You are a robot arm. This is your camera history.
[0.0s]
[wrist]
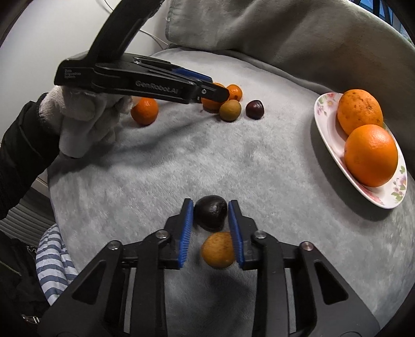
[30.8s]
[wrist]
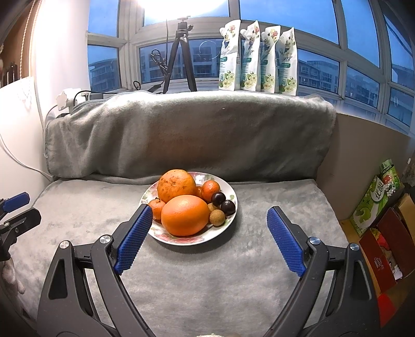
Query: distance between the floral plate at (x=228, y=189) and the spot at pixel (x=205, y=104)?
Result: Approx. 16.4 cm.
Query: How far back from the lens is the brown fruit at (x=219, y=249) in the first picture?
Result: Approx. 9.3 cm.
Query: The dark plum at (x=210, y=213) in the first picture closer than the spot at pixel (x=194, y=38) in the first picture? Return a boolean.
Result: True
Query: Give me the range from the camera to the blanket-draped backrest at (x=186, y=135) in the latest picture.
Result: Approx. 30.9 cm.
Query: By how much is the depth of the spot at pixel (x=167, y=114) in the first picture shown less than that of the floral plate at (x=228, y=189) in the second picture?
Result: 9.4 cm.
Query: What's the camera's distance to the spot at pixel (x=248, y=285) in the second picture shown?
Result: Approx. 16.4 cm.
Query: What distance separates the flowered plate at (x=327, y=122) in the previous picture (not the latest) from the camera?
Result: Approx. 15.4 cm.
